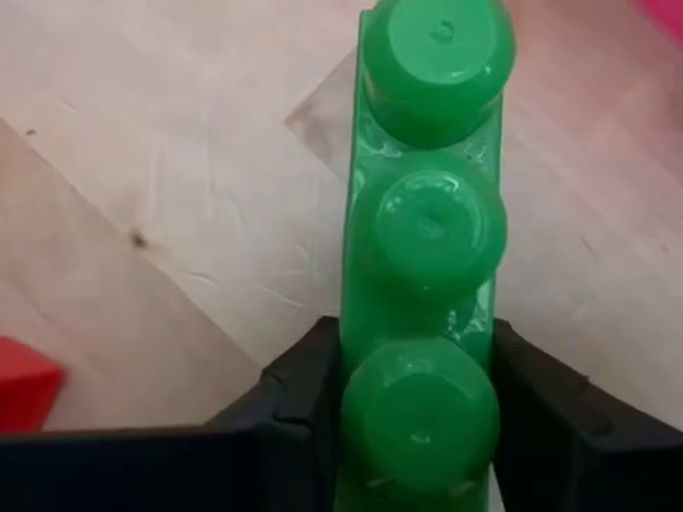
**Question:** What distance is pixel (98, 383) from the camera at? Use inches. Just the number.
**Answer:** 4.2

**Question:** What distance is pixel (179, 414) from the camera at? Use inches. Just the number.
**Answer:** 4.2

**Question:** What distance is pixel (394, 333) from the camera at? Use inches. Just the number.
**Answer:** 3.3

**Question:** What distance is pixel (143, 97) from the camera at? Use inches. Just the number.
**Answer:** 4.2

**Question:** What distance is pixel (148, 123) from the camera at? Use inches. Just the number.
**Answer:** 4.2

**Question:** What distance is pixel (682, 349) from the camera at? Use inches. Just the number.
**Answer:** 4.0

